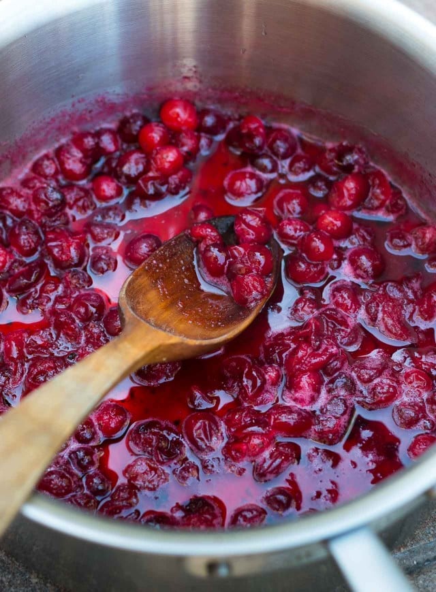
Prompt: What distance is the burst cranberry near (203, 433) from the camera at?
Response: Roughly 362 mm.

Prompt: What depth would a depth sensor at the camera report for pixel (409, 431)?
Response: Maybe 368 mm.

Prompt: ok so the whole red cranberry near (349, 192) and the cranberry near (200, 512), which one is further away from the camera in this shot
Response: The more distant is the whole red cranberry.

